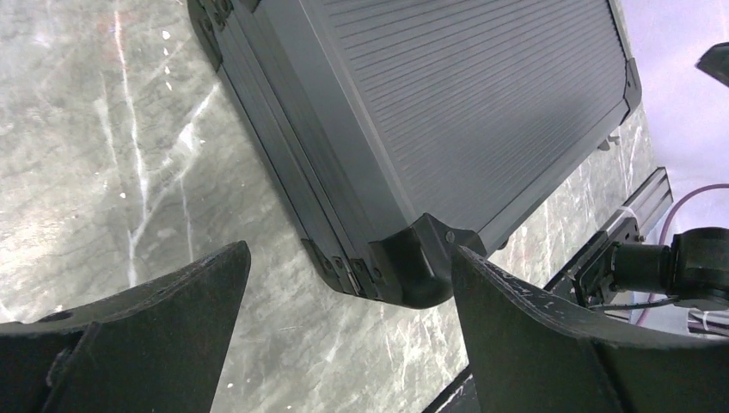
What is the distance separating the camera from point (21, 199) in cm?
17.3

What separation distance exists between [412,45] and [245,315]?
183 millimetres

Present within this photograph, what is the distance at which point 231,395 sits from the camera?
0.22 metres

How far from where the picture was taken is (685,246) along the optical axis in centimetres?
42.7

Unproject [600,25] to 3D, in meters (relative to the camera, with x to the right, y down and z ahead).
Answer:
(0.201, -0.156, 0.311)

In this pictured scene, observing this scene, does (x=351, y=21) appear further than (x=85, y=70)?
No

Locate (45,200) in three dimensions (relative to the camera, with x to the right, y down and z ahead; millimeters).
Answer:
(-155, -4, 178)

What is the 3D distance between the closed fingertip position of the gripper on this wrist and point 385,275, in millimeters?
41

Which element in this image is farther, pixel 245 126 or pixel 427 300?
pixel 245 126

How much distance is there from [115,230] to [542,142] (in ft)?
0.85

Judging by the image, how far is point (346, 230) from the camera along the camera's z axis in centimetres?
19.5

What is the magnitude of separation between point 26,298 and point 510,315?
0.694ft

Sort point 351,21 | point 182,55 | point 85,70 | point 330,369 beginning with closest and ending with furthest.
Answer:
point 351,21
point 85,70
point 182,55
point 330,369

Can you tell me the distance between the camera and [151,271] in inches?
7.96

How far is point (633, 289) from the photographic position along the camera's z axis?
1.580ft

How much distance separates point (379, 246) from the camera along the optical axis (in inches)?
6.96

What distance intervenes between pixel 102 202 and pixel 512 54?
0.25 meters

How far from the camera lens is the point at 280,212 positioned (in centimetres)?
24.7

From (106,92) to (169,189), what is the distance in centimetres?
5.9

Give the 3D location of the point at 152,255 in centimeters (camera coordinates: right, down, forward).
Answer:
(-11.6, 2.5, 20.3)

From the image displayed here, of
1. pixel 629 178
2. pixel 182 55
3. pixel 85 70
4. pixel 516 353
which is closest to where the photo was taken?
pixel 516 353

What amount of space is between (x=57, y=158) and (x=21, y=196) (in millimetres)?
23

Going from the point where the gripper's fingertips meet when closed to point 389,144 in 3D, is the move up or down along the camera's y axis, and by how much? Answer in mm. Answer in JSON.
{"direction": "up", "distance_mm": 47}

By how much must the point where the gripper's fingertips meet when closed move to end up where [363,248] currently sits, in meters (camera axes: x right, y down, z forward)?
(0.006, 0.003, 0.040)

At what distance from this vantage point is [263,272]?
23.8 centimetres

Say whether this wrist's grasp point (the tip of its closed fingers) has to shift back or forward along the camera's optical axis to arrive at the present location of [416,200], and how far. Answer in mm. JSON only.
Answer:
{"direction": "forward", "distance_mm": 27}

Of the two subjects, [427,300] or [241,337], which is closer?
[427,300]
